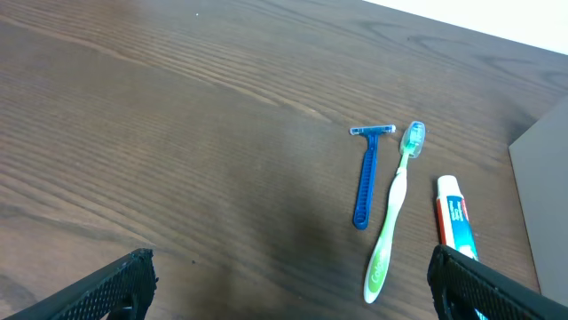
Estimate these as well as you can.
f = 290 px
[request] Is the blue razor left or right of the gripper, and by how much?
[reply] Right: 87 mm
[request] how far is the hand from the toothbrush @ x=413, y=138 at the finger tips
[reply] Around 235 mm
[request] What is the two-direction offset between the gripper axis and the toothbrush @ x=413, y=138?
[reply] Right: 127 mm and down: 33 mm
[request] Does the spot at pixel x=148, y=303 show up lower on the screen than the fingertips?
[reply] Yes
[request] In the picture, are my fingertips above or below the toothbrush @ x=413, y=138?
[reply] Below
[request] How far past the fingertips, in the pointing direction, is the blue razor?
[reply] Around 209 mm
